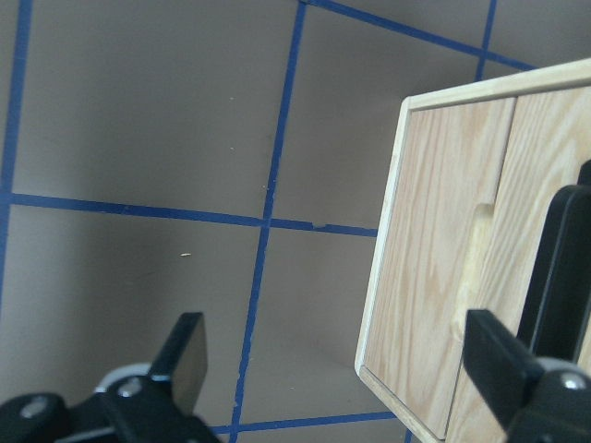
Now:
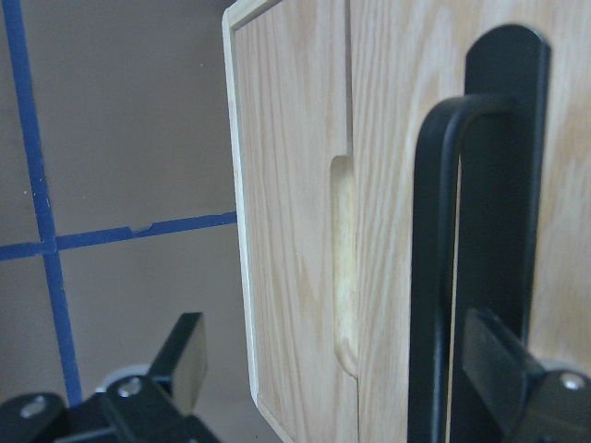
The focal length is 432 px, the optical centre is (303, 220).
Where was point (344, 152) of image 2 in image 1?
[488, 202]
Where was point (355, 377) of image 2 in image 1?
[461, 345]
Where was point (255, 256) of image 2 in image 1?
[388, 262]
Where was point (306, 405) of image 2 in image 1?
[411, 368]
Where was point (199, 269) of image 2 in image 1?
[345, 263]
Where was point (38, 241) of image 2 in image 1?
[261, 218]
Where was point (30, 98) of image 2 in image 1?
[282, 130]
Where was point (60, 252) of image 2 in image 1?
[270, 228]
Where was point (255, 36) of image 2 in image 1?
[430, 119]
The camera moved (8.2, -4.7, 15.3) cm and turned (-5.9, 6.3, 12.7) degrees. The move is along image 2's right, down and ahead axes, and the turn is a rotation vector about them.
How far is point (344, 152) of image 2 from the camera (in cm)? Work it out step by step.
Match in image 1: (488, 202)
Lens distortion: small
Without the rotation = (488, 202) rotated by (5.9, -6.3, -12.7) degrees = (424, 125)
Disparity in x = 424 - 344 = 80 px
Pixels from centre = 424 - 303 = 121 px
Depth = (focal length * move right - pixels from centre * move ahead) / disparity = (432 * 8.2 - 121 * 15.3) / 80 = (3542.4 - 1851.3) / 80 = 1691.1 / 80 = 21.1 cm
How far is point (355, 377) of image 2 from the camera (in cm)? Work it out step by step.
Match in image 1: (461, 345)
Lens distortion: small
Without the rotation = (461, 345) rotated by (5.9, -6.3, -12.7) degrees = (424, 265)
Disparity in y = 265 - 377 = -112 px
Pixels from centre = 265 - 220 = 45 px
Depth = (focal length * move down - pixels from centre * move ahead) / disparity = (432 * (-4.7) - 45 * 15.3) / (-112) = (-2030.4 - 688.5) / (-112) = -2718.9 / (-112) = 24.3 cm
